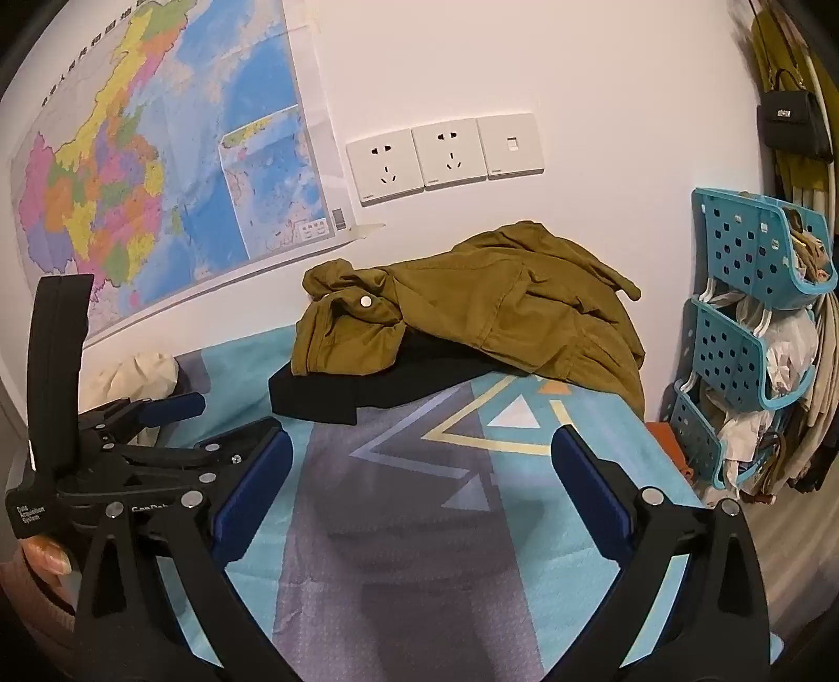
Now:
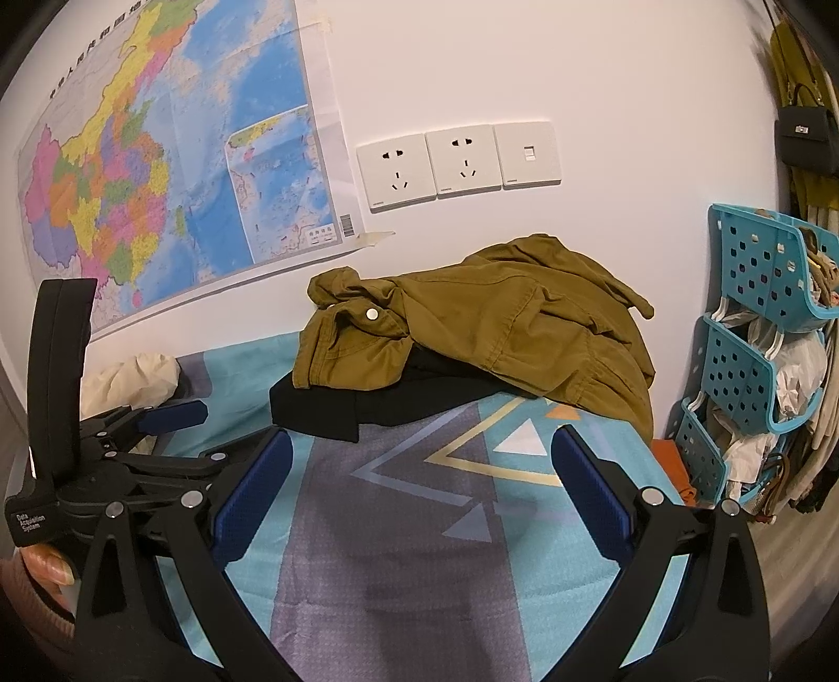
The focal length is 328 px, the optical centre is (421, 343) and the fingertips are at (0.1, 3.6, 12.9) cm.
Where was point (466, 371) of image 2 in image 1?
[459, 351]
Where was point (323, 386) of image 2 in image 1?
[321, 373]
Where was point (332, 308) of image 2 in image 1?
[327, 297]
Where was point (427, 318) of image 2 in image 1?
[419, 302]
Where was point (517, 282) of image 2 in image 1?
[504, 265]
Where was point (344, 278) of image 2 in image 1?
[337, 269]
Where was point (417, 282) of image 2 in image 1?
[408, 269]
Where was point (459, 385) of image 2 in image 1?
[452, 365]
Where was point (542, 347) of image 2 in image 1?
[530, 324]
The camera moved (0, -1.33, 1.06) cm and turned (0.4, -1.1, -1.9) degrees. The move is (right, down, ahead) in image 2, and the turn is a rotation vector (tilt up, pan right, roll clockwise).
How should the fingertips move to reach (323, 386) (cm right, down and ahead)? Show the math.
Match in image 1: (321, 373)
Lens distortion: too large to triangulate
Estimated depth ≈ 30.2 cm
Right of the camera ≈ -9.3 cm
Down from the camera ≈ 4.1 cm
From the fingertips = (right, down, depth) - fingertips = (-9.3, 4.1, 30.2) - (0.1, 3.6, 12.9) = (-9.4, 0.5, 17.3) cm
Between the fingers? no
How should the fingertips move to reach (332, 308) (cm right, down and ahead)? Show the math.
Match in image 1: (327, 297)
Lens distortion: too large to triangulate
Estimated depth ≈ 30.6 cm
Right of the camera ≈ -8.6 cm
Down from the camera ≈ -3.4 cm
From the fingertips = (right, down, depth) - fingertips = (-8.6, -3.4, 30.6) - (0.1, 3.6, 12.9) = (-8.7, -7.0, 17.7) cm
Between the fingers? no
